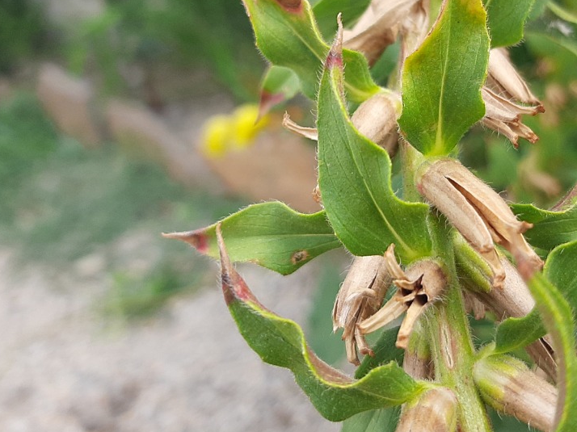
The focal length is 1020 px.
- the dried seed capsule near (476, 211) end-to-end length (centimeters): 2.4
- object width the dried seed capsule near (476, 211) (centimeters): 0.8
